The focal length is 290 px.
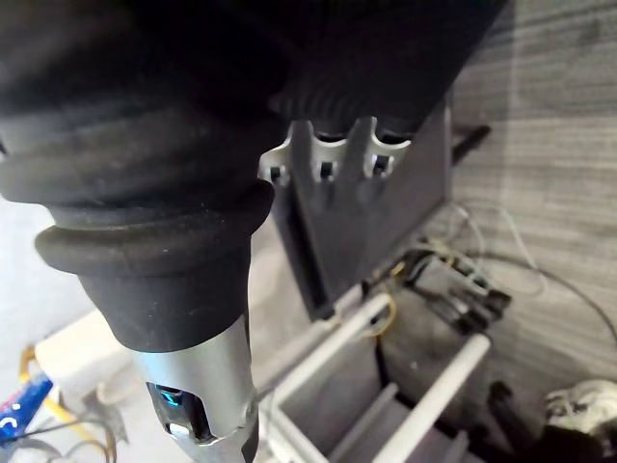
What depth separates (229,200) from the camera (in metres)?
0.06

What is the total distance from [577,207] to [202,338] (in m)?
0.81

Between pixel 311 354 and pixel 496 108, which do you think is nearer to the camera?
pixel 496 108

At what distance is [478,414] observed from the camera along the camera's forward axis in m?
1.24

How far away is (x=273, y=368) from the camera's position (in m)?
1.07

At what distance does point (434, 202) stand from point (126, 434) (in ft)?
3.16

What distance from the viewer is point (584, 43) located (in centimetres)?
46.0

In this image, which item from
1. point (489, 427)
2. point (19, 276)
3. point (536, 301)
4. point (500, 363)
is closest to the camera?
point (19, 276)

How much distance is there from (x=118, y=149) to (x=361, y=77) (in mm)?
50

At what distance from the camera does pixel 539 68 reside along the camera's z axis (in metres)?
0.52

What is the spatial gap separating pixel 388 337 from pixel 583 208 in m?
0.98

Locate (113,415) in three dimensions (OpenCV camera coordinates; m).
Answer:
(-0.456, 0.417, 0.698)

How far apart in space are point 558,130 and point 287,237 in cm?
59.2

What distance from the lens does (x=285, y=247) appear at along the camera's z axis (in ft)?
1.14

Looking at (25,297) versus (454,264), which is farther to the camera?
(454,264)

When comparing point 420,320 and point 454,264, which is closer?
point 454,264

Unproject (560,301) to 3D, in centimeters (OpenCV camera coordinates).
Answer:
(66.5, 14.9, 73.7)

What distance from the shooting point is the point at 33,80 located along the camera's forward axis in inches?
1.57

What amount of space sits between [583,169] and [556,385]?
0.70 metres

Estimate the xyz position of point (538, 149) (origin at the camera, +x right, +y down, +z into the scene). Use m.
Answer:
(0.489, -0.193, 0.593)

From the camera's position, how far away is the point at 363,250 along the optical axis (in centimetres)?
45.3

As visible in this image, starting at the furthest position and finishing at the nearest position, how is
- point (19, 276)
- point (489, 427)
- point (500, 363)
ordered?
point (489, 427)
point (500, 363)
point (19, 276)

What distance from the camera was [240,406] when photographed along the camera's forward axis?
0.09 meters
